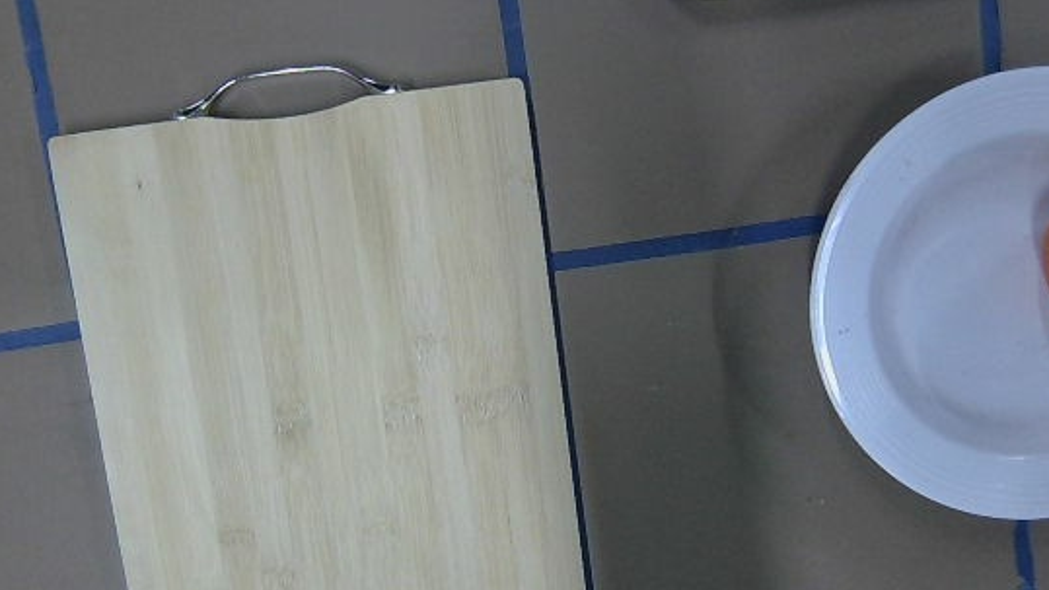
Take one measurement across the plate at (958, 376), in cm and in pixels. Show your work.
Physical span ≈ 21.2 cm
Edge pixels: (971, 82), (971, 511)
Span in pixels = 511 - 82 = 429 px
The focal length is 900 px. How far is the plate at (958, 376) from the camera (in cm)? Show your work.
Depth = focal length · physical span / span in pixels = 900 · 21.2 / 429 = 44.5 cm
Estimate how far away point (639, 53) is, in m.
0.459
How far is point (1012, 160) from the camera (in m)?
0.444
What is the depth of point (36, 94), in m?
0.463
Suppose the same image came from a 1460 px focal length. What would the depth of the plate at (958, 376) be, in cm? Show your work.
Depth = focal length · physical span / span in pixels = 1460 · 21.2 / 429 = 72.1 cm
